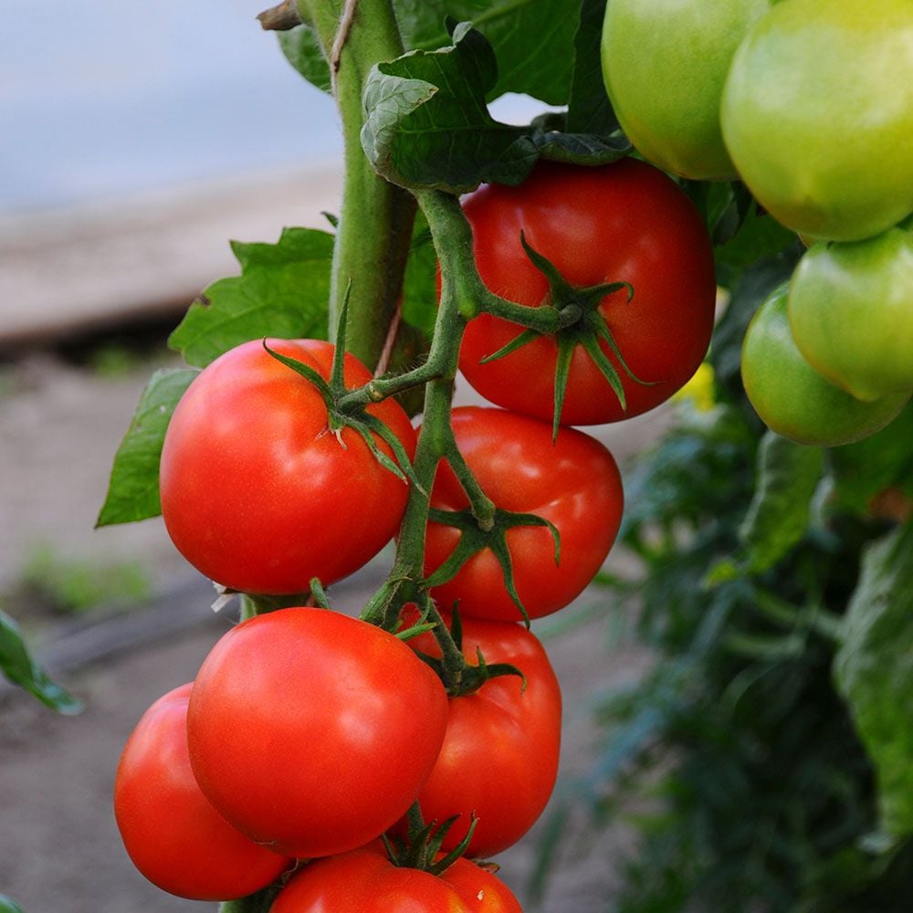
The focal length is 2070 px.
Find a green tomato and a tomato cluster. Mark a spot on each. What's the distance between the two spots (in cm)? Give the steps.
Green tomato: pixel (802, 387), depth ≈ 51.5 cm
Tomato cluster: pixel (455, 626), depth ≈ 58.6 cm
Gap in the image plane ≈ 10.8 cm
Depth gap = 58.6 - 51.5 = 7.1 cm
Straight-line distance = √(gap in the image plane² + depth gap²) = √(10.8² + 7.1²) = 12.9 cm
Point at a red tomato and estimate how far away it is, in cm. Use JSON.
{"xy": [593, 254], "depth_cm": 59.6}
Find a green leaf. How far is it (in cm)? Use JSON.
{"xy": [442, 120], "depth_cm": 56.4}
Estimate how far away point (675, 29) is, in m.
0.496
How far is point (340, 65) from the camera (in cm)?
59.7
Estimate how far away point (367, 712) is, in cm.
53.9
